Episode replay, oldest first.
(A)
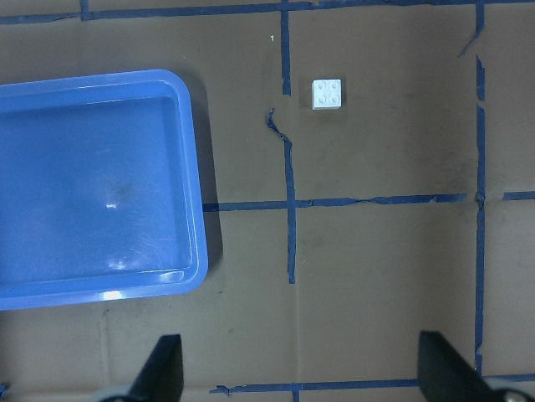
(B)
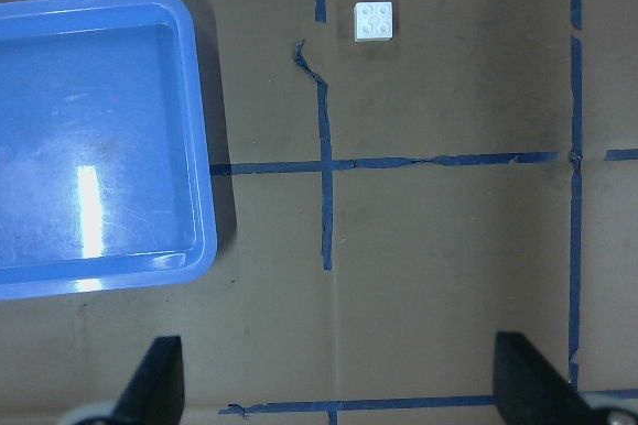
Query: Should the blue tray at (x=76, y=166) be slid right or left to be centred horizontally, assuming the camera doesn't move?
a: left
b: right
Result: b
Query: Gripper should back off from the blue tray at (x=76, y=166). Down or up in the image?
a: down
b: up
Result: a
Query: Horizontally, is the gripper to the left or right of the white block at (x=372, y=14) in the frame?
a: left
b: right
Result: a
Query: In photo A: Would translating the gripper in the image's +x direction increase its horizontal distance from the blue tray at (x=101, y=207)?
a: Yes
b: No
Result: a
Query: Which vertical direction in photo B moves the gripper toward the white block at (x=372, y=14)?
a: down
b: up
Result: b
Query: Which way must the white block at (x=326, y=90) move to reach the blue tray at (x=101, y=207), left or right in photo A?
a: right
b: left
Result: b
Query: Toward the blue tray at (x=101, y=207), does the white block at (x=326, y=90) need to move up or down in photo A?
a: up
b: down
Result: b
